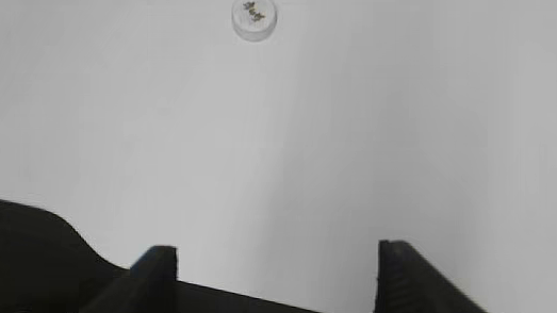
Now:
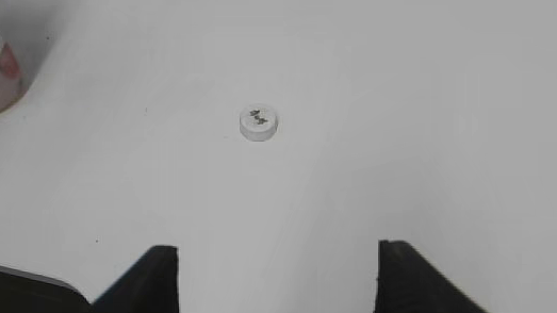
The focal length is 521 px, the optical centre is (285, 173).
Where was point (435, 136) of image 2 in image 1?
[462, 35]
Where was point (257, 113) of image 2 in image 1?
[252, 6]
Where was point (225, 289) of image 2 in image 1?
[221, 219]
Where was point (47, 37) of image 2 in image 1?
out of view
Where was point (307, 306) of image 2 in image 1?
[308, 237]
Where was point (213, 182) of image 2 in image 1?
[203, 95]
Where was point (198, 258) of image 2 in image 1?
[190, 185]
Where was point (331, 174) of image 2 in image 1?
[339, 84]
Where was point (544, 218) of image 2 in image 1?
out of view
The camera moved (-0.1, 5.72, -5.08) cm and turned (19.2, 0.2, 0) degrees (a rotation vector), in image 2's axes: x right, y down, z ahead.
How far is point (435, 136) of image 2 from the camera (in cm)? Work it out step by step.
Same point in image 1: (462, 35)
Lens distortion: small
Without the rotation = (462, 35) rotated by (-19.2, -0.2, 0) degrees = (455, 213)
Parallax in y = 213 − 136 = 77 px
Pixels from centre = 213 − 173 = 40 px
Depth = (focal length × move down − pixels from centre × move ahead) / parallax = (521 × 5.72 − 40 × (-5.08)) / 77 = (2980.12 − (-203.2)) / 77 = 3183.32 / 77 = 41.3 cm
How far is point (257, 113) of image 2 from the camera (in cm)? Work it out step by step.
Same point in image 1: (252, 6)
Lens distortion: small
Without the rotation = (252, 6) rotated by (-19.2, -0.2, 0) degrees = (252, 186)
Parallax in y = 186 − 113 = 73 px
Pixels from centre = 186 − 173 = 13 px
Depth = (focal length × move down − pixels from centre × move ahead) / parallax = (521 × 5.72 − 13 × (-5.08)) / 73 = (2980.12 − (-66.04)) / 73 = 3046.16 / 73 = 41.7 cm
